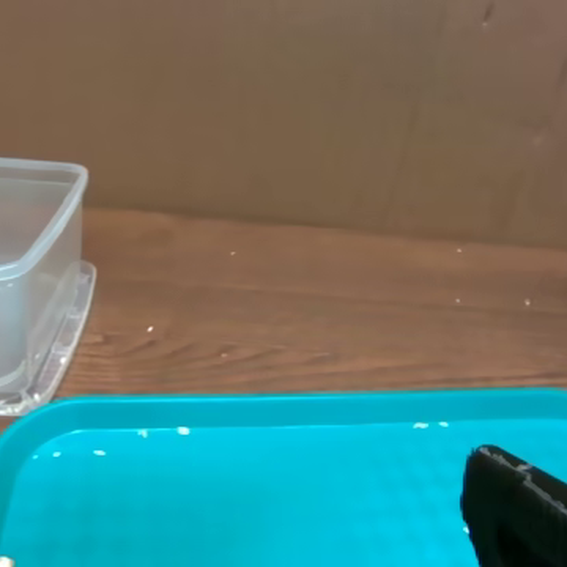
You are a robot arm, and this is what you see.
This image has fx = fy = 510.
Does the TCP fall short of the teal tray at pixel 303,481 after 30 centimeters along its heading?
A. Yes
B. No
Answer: B
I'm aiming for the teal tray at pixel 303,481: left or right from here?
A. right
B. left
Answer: A
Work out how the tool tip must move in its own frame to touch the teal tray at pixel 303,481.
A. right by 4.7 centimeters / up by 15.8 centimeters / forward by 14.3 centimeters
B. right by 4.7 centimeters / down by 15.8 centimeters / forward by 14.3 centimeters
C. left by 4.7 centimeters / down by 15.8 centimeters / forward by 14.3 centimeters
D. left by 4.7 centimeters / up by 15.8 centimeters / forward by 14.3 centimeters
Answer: B
